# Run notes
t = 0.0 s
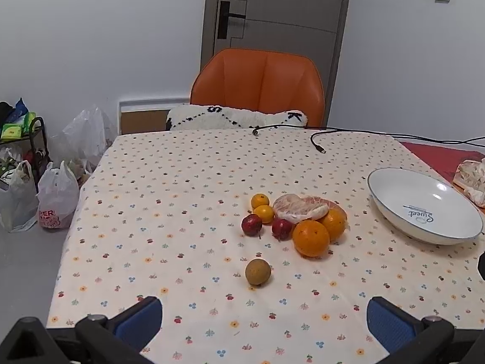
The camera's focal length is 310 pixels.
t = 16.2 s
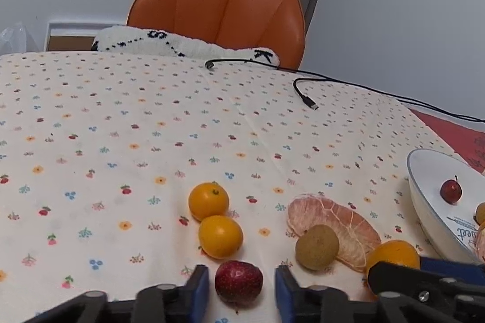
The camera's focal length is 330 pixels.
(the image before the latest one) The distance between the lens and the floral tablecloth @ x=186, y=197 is 17.2 in.
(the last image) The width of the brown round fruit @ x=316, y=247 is 1.1 in.
